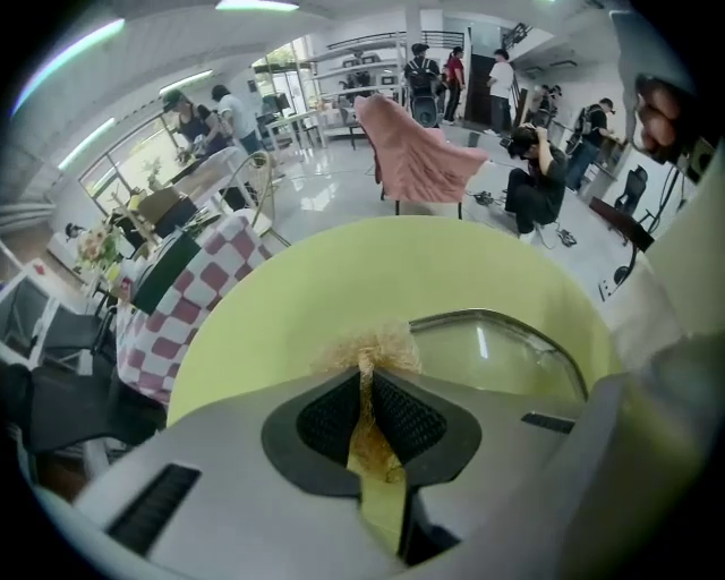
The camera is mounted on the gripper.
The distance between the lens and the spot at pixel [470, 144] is 2.3 m.
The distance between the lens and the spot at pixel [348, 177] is 2.0 m.
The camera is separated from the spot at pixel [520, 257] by 0.2 m.
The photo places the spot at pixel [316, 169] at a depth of 2.3 m.
